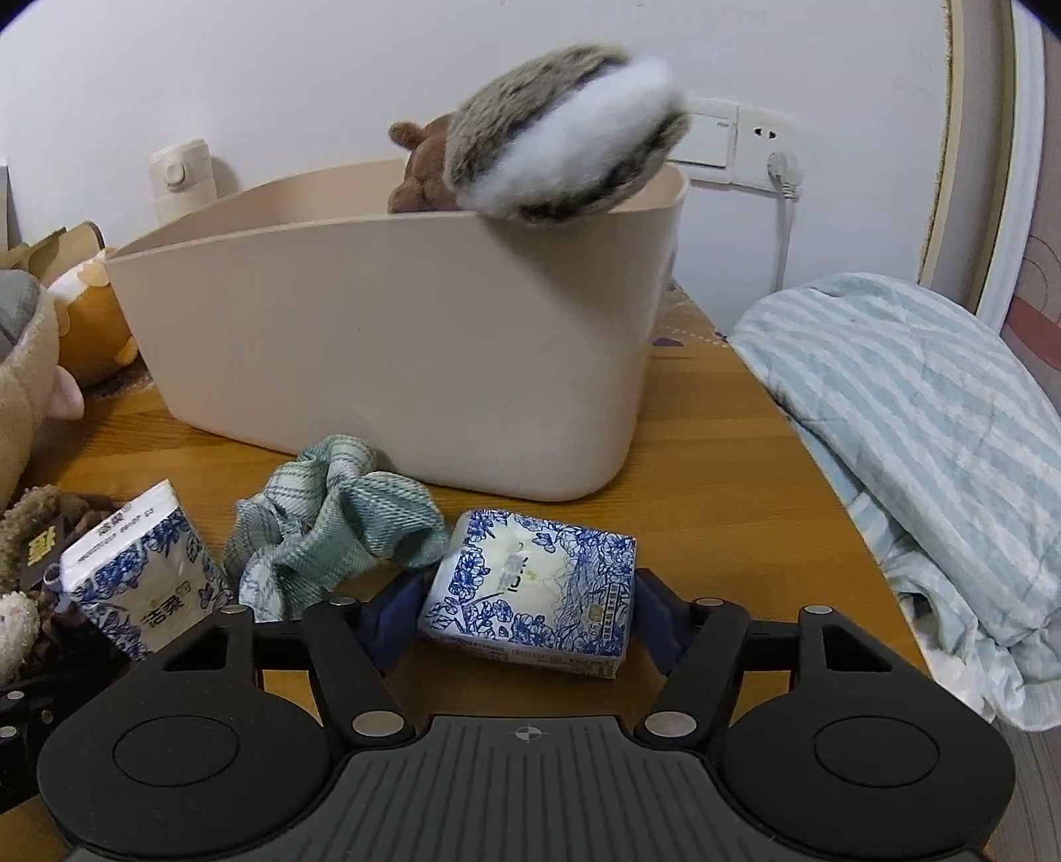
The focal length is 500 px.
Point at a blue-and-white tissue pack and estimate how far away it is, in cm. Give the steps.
Location: (528, 591)
Opposite edges: (437, 571), (632, 611)
Size in pixels = √((632 - 437)² + (611 - 571)²) = 199 px
Physical size ≈ 5.5 cm
Depth = focal length · physical size / size in pixels = 500 · 5.5 / 199 = 13.8 cm
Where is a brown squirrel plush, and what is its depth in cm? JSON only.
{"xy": [422, 193], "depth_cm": 14.2}
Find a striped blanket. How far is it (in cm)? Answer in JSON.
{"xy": [934, 435], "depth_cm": 23.6}
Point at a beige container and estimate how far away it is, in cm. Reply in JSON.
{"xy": [289, 312], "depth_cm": 15.6}
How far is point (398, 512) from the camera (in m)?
0.131
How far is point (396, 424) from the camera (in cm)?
18.4
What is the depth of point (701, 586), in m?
0.175
